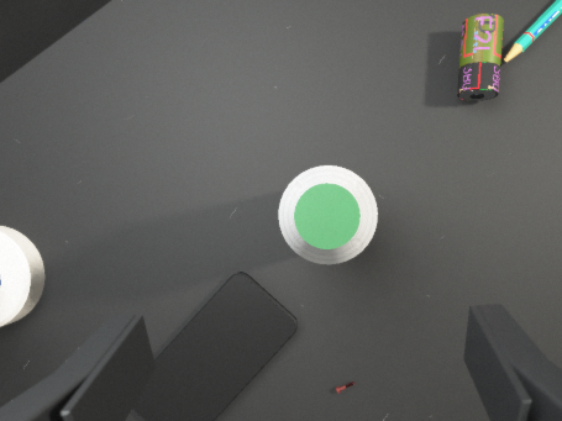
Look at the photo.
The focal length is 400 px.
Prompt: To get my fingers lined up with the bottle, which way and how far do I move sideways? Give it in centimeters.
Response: In the left-right direction, the bottle is displaced from the claw by 0.5 cm right.

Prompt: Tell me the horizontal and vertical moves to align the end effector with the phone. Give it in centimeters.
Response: To aim the arm at the phone, jog it 9.8 cm left and 17.0 cm down.

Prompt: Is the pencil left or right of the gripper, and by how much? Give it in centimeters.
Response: The off-center distance of the pencil from the gripper centerline is 18.3 cm right.

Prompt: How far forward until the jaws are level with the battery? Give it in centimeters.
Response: The gripper's remaining advance to be level with the battery is 25.3 cm.

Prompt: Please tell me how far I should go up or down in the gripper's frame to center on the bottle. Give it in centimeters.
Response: The up/down move of the end effector in its own frame that lines it up with the bottle is 0.9 cm up.

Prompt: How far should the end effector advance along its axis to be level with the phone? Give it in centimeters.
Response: The forward distance from the fingertips along the tool axis to the phone is 18.4 cm.

